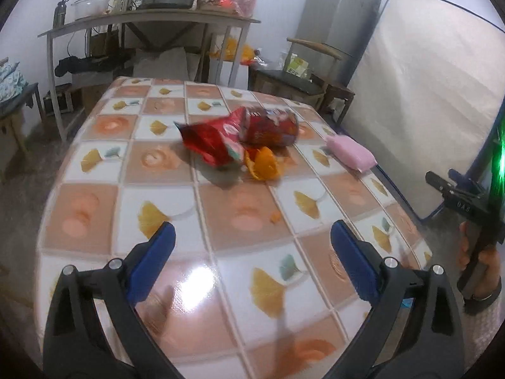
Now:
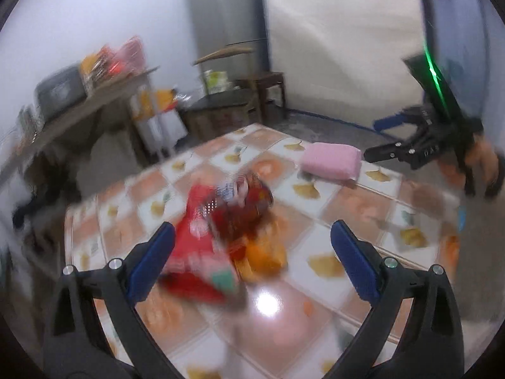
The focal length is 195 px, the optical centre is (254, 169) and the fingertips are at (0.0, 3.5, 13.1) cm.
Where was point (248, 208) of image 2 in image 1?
[278, 129]
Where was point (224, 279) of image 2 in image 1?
[234, 154]
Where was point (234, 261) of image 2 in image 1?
[246, 153]
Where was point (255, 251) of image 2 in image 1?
[265, 155]
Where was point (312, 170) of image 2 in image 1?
[332, 148]
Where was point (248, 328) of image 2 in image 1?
[220, 201]
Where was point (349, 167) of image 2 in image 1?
[361, 160]
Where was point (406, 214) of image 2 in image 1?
[385, 221]
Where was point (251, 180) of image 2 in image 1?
[291, 116]
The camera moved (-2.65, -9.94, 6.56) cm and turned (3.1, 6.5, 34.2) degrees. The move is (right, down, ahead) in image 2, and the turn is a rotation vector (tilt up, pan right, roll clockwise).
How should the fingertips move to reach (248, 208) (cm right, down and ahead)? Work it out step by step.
Match in image 1: (278, 129)
Lens distortion: small
Without the rotation = (278, 129) rotated by (-3.1, -6.5, -34.2) degrees = (234, 139)
Shift in y = 139 - 208 = -69 px
Pixels from centre = 139 - 169 = -30 px
Depth = (focal length * move down - pixels from centre * move ahead) / shift = (195 * (-9.94) - (-30) * 6.56) / (-69) = (-1938.3 - (-196.8)) / (-69) = -1741.5 / (-69) = 25.2 cm
Right of the camera = (x - centre x) * depth / focal length = (248 - 254) * 25.2 / 195 = -0.8 cm
Down from the camera = (y - centre y) * depth / focal length = (208 - 169) * 25.2 / 195 = 5.0 cm
Offset = (right, down, depth) - fingertips = (-0.8, 5.0, 25.2) - (0.0, 3.5, 13.1) = (-0.8, 1.5, 12.1) cm
Is that point where the fingertips would close? no
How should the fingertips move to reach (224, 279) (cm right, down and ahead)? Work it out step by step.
Match in image 1: (234, 154)
Lens distortion: too large to triangulate
Depth by eye ≈ 18.0 cm
Right of the camera ≈ -3.1 cm
Down from the camera ≈ 11.5 cm
Offset = (right, down, depth) - fingertips = (-3.1, 11.5, 18.0) - (0.0, 3.5, 13.1) = (-3.1, 8.0, 4.9) cm
Is that point where the fingertips would close? no
